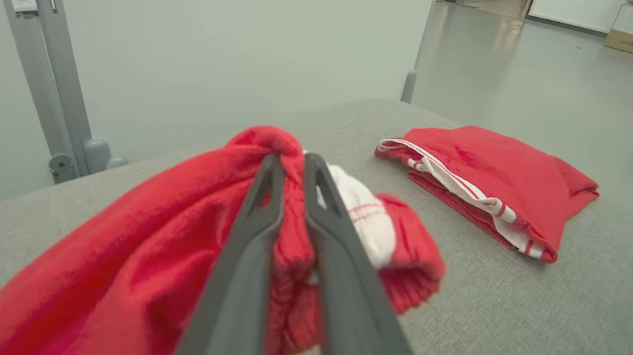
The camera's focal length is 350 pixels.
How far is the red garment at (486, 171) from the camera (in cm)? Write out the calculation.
True span ≈ 17.4 cm
Edges: (420, 129), (564, 222)
Apparent span = √((564 - 420)² + (222 - 129)²) = 171 px
Depth = focal length · true span / apparent span = 350 · 17.4 / 171 = 35.6 cm
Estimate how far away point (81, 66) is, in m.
0.58
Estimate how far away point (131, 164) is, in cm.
38.2
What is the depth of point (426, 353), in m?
0.22
